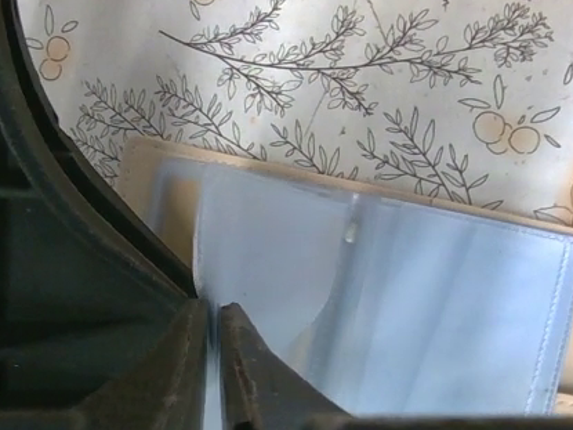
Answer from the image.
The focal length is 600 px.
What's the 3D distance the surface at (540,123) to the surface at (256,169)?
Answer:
Roughly 8.6 cm.
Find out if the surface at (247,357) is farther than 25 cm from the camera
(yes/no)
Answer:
No.
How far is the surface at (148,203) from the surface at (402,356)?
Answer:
Roughly 9.8 cm.
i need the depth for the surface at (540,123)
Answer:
Roughly 18.5 cm.
